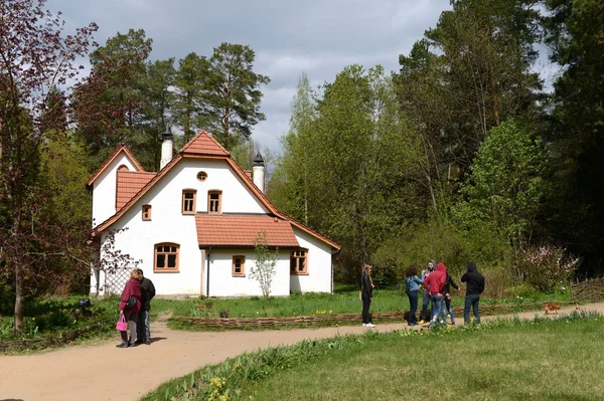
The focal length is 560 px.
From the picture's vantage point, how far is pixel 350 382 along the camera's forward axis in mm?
8102

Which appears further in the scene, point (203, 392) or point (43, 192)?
point (43, 192)

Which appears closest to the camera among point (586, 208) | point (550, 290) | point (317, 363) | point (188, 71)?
point (317, 363)

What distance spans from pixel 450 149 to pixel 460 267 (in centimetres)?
1503

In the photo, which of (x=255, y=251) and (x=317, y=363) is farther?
(x=255, y=251)

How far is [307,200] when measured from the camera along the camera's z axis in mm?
40750

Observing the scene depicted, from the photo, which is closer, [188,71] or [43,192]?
[43,192]

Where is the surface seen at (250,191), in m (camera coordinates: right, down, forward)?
(-2.71, -0.47, 29.09)

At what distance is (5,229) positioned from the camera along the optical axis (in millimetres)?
14750

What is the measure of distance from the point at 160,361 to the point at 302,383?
14.2 ft

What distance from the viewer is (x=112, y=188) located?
108 feet

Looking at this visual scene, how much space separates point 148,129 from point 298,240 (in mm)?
23460

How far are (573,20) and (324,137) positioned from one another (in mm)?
15273

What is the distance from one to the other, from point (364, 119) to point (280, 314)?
824 inches

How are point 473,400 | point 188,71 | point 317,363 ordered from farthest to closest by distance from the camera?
point 188,71, point 317,363, point 473,400

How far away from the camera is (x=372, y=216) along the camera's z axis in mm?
34219

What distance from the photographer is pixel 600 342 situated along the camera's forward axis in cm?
1017

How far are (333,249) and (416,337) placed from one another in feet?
59.9

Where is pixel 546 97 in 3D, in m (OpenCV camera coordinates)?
(15.70, -6.60, 35.84)

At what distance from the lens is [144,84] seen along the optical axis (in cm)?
4562

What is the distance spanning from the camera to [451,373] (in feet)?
27.3

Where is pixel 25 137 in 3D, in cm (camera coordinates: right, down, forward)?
(-724, -166, 1461)

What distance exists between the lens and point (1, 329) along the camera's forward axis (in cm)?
1432
